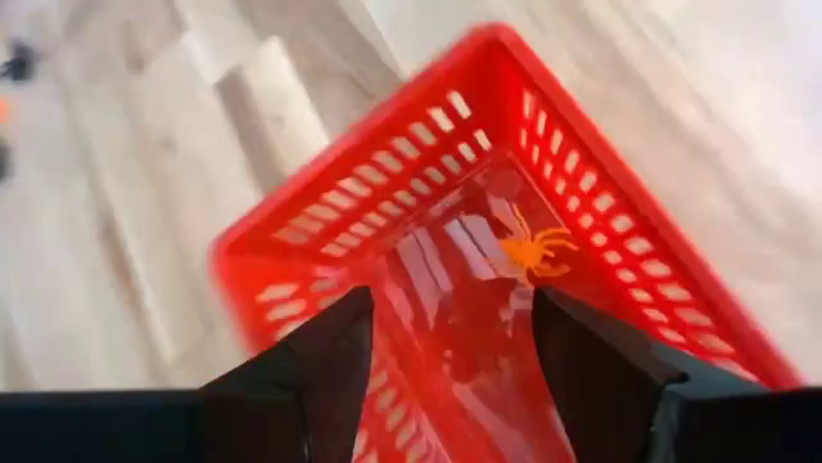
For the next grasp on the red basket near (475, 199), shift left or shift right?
Right.
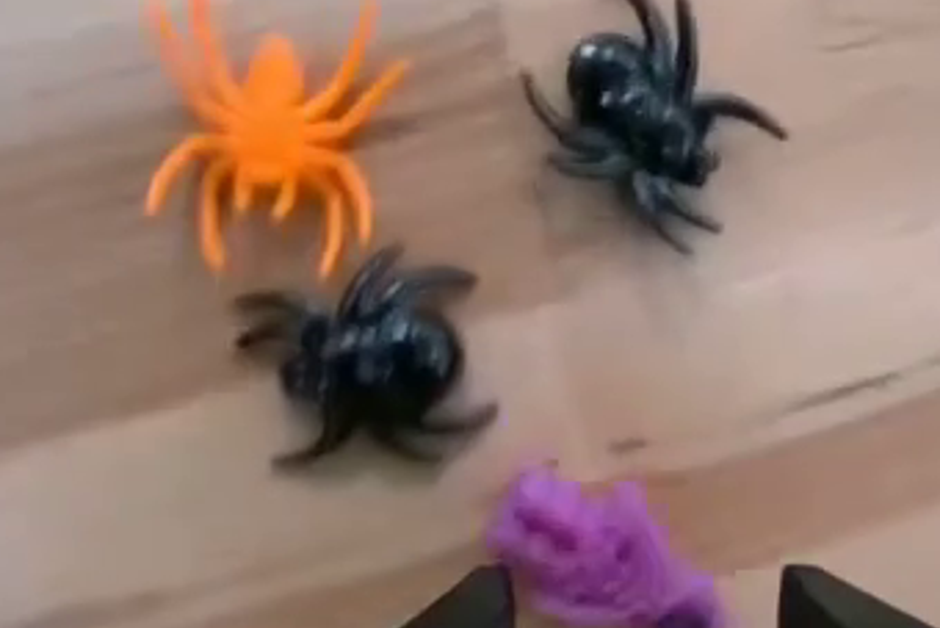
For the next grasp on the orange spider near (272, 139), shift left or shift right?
Left.
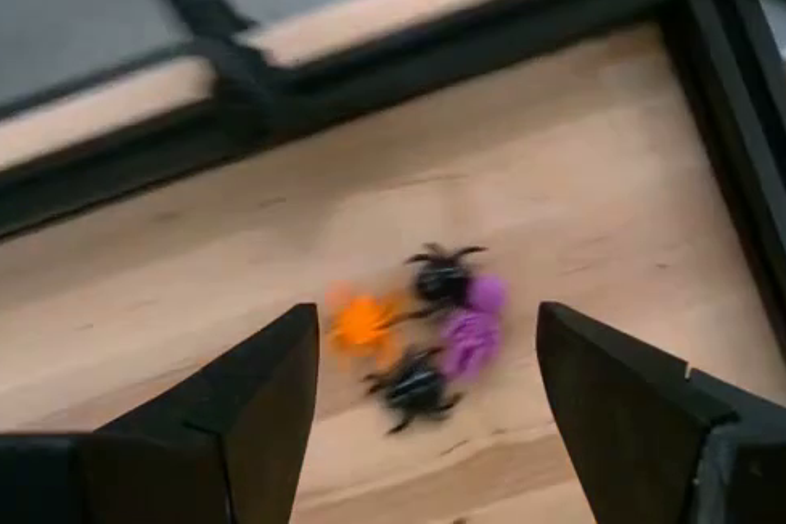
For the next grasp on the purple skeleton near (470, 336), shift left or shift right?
Right.
